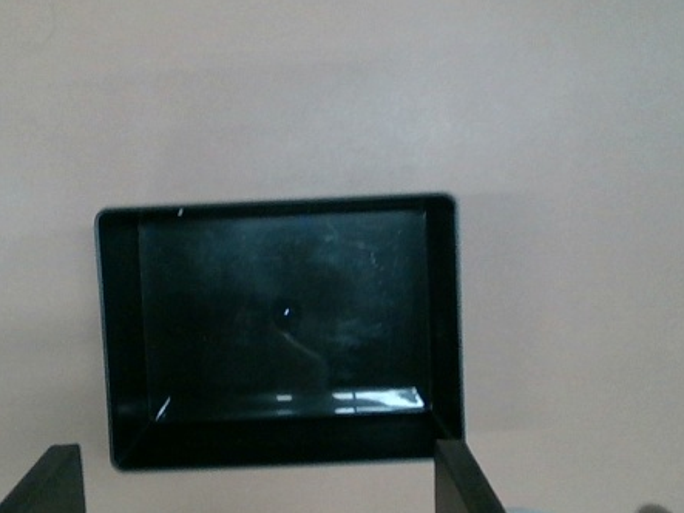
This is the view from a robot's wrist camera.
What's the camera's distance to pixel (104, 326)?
By my estimate, pixel (104, 326) is 53.4 cm from the camera.
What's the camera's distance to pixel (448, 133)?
By my estimate, pixel (448, 133) is 62.1 cm from the camera.
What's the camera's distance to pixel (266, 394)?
By my estimate, pixel (266, 394) is 64.0 cm from the camera.
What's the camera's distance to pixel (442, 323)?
By my estimate, pixel (442, 323) is 60.5 cm from the camera.
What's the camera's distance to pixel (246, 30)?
By my estimate, pixel (246, 30) is 60.0 cm from the camera.
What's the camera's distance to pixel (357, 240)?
By my estimate, pixel (357, 240) is 62.5 cm from the camera.
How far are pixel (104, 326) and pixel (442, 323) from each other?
Going straight from pixel (104, 326) to pixel (442, 323) covers 32.4 cm.
